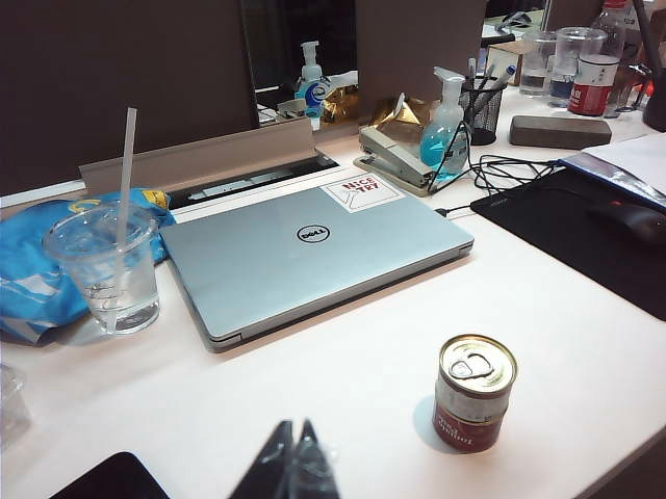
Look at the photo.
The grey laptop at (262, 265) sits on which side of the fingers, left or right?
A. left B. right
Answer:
A
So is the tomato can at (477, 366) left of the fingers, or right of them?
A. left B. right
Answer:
B
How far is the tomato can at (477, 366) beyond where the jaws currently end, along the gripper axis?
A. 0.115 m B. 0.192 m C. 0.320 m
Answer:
B
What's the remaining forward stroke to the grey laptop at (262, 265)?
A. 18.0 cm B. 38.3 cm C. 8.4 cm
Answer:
B
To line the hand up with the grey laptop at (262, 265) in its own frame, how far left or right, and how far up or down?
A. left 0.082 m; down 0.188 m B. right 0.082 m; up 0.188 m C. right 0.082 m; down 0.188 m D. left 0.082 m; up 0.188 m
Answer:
A
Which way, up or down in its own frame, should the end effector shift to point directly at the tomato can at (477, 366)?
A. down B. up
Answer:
A
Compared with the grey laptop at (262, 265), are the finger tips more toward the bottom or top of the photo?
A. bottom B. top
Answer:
A
